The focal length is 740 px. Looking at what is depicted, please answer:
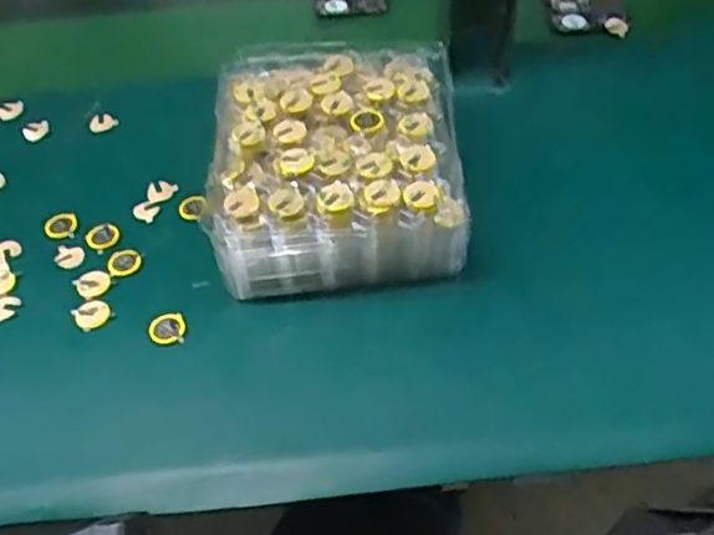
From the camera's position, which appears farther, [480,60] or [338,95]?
[480,60]

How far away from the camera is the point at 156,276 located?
0.460 meters

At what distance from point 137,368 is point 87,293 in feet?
0.221

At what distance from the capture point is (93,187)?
1.698 feet

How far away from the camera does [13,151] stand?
54.8 centimetres

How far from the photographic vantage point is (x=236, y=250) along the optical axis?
1.399ft

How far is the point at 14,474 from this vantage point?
1.244 feet

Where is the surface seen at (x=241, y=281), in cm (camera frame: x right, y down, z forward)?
(-6.8, 0.8, 43.7)

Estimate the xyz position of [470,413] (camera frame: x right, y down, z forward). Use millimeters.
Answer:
(58, 74, 376)

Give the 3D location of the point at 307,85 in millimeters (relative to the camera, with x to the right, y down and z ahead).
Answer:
(-32, -119, 483)

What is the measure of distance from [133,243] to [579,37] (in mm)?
409

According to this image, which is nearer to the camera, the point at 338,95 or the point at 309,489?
the point at 309,489

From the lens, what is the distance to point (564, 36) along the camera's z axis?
62.7 cm

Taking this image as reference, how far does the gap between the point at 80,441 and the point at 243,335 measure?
0.103m

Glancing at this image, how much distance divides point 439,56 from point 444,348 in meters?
0.220

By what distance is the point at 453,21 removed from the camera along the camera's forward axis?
0.533m

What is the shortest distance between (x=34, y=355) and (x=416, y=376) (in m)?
0.224

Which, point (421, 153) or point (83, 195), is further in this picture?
point (83, 195)

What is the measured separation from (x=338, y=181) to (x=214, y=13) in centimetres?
40.5

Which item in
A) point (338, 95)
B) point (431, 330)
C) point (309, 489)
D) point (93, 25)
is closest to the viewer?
point (309, 489)

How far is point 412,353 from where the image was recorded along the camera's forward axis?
0.401 metres

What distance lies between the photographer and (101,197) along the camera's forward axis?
506mm

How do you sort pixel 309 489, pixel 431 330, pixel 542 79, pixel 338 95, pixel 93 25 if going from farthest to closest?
pixel 93 25, pixel 542 79, pixel 338 95, pixel 431 330, pixel 309 489
